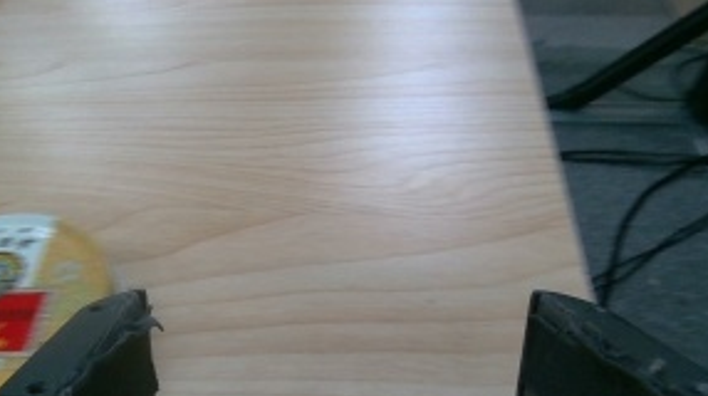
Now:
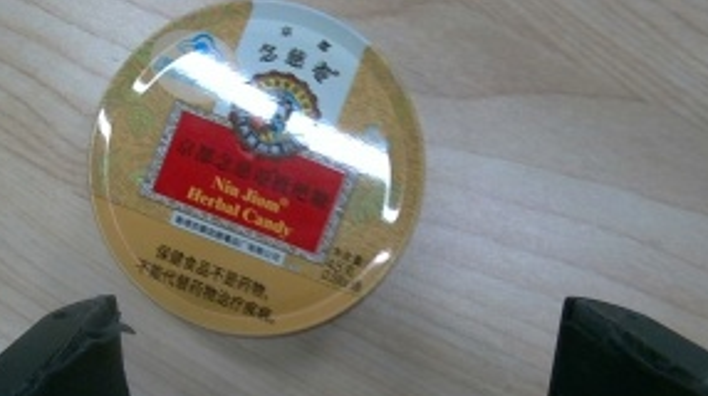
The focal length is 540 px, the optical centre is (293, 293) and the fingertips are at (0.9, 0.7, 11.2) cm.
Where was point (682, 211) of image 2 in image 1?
[363, 262]
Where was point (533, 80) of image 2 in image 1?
[218, 228]
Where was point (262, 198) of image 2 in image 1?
out of view
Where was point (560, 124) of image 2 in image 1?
[247, 245]
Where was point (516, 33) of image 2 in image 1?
[198, 209]
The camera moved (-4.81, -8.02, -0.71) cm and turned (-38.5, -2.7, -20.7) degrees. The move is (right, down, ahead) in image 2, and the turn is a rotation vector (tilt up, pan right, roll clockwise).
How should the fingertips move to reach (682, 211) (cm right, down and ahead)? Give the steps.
Same point in image 1: (363, 262)
Lens distortion: small
With the camera's turn undone = (363, 262) rotated by (38.5, 2.7, 20.7) degrees = (505, -133)
Parallax in y = -133 - 211 = -344 px
Pixels from centre = -133 - 293 = -426 px
Depth = (focal length * move down - pixels from centre * move ahead) / parallax = (540 * (-8.02) - (-426) * (-0.71)) / (-344) = (-4330.8 - 302.46) / (-344) = -4633.26 / (-344) = 13.5 cm
Right of the camera = (x - centre x) * depth / focal length = (682 - 293) * 13.5 / 540 = 9.7 cm
Down from the camera = (y - centre y) * depth / focal length = (211 - 293) * 13.5 / 540 = -2.0 cm
Offset = (right, down, depth) - fingertips = (9.7, -2.0, 13.5) - (0.9, 0.7, 11.2) = (8.8, -2.7, 2.3) cm
Would closing now pinch that exact spot? no
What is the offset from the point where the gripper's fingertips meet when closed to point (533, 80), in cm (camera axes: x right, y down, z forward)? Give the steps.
Same point in image 1: (218, 228)
Lens distortion: small
With the camera's turn undone = (218, 228) rotated by (38.5, 2.7, 20.7) degrees = (344, -274)
Parallax in y = -274 - 80 = -354 px
Pixels from centre = -274 - 293 = -567 px
Depth = (focal length * move down - pixels from centre * move ahead) / parallax = (540 * (-8.02) - (-567) * (-0.71)) / (-354) = (-4330.8 - 402.57) / (-354) = -4733.37 / (-354) = 13.4 cm
Right of the camera = (x - centre x) * depth / focal length = (533 - 293) * 13.4 / 540 = 6.0 cm
Down from the camera = (y - centre y) * depth / focal length = (80 - 293) * 13.4 / 540 = -5.3 cm
Offset = (right, down, depth) - fingertips = (6.0, -5.3, 13.4) - (0.9, 0.7, 11.2) = (5.1, -6.0, 2.2) cm
Would closing now pinch that exact spot? no
